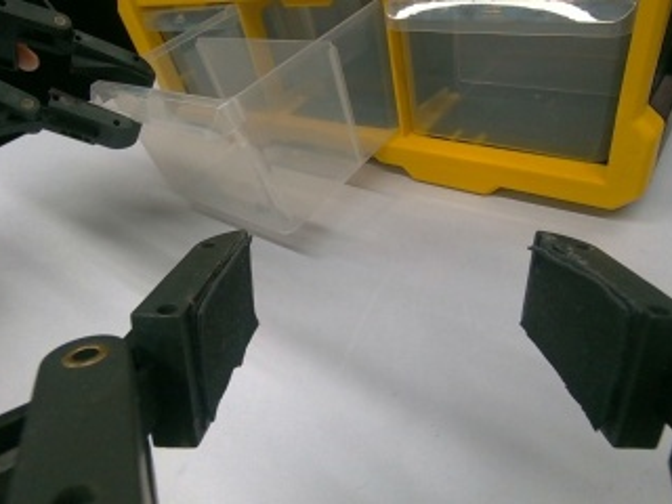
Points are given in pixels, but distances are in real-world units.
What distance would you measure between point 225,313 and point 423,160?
0.215 meters

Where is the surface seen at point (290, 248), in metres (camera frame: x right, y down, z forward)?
(-0.026, -0.002, 0.270)

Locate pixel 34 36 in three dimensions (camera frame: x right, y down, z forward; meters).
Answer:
(-0.153, -0.110, 0.237)

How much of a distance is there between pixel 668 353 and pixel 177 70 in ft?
0.962

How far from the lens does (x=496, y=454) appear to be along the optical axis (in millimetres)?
158

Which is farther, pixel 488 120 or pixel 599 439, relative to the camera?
pixel 488 120

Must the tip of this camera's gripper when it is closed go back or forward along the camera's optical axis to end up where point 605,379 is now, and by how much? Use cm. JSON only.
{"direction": "back", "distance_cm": 3.6}

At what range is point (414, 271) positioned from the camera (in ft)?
0.766

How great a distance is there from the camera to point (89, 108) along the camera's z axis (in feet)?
0.725

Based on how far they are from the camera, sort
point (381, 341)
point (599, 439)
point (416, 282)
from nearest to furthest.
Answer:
point (599, 439) → point (381, 341) → point (416, 282)

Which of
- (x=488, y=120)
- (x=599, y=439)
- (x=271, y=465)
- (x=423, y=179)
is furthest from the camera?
(x=423, y=179)

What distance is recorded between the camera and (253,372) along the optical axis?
0.689 feet

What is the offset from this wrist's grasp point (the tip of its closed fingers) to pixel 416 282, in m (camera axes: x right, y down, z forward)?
(0.027, 0.009, 0.115)

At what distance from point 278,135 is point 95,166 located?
0.281 m

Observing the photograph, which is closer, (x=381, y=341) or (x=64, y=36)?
(x=381, y=341)

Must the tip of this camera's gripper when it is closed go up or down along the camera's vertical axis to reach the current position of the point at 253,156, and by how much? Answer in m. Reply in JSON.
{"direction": "up", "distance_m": 0.050}

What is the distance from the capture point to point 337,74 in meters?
0.228

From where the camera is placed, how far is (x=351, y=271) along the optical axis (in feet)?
0.801

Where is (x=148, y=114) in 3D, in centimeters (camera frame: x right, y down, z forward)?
(-9.0, -6.6, 22.3)

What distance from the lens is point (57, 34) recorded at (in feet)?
0.765

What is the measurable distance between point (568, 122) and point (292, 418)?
0.190 m

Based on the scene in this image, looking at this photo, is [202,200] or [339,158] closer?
[339,158]

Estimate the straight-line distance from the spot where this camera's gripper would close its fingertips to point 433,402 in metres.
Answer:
0.089

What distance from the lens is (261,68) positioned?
27.8 cm

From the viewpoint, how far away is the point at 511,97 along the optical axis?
0.231 metres

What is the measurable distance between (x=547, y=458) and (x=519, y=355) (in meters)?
0.042

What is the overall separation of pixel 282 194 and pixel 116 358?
17.0 cm
